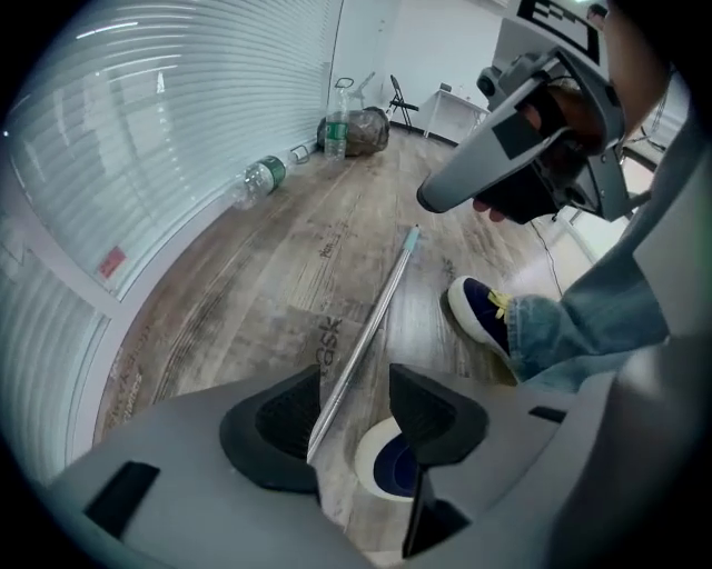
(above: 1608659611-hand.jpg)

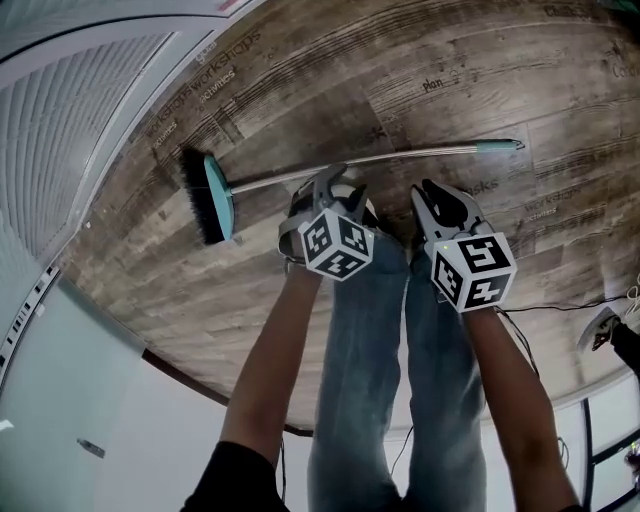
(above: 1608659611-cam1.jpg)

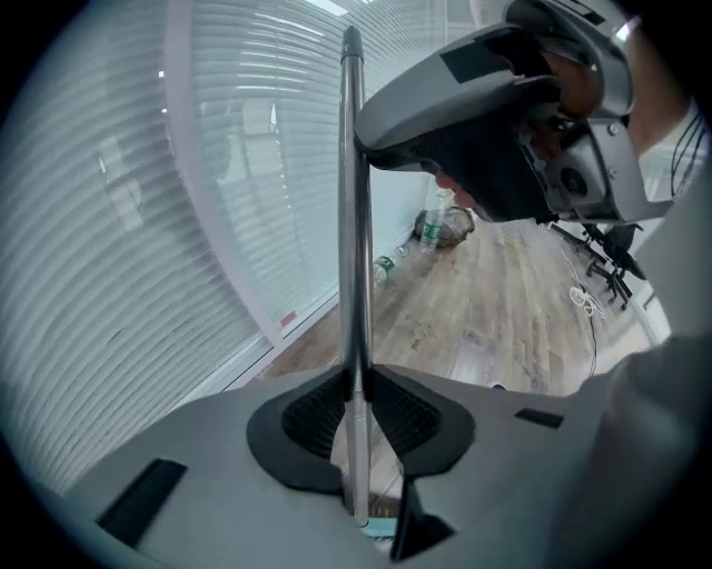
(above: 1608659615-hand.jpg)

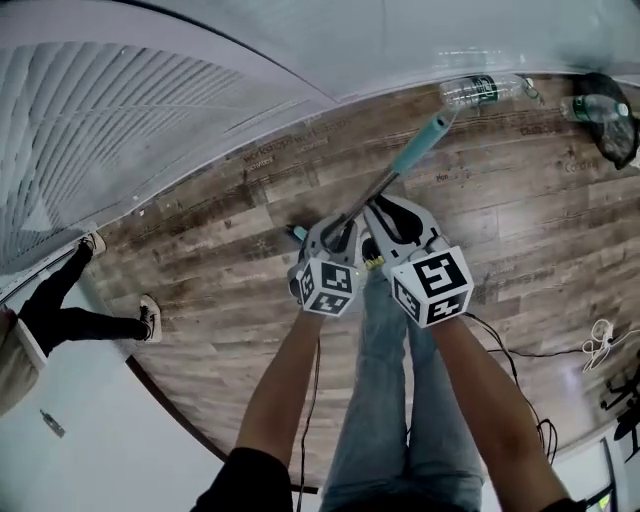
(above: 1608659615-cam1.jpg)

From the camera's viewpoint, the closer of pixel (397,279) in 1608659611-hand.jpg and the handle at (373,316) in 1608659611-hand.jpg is the handle at (373,316) in 1608659611-hand.jpg.
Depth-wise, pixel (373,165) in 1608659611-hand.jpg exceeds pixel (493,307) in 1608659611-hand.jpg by 40.9 centimeters.
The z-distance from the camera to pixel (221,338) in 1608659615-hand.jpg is 30.1 centimeters.
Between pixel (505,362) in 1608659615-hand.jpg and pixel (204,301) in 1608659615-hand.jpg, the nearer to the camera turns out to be pixel (204,301) in 1608659615-hand.jpg.
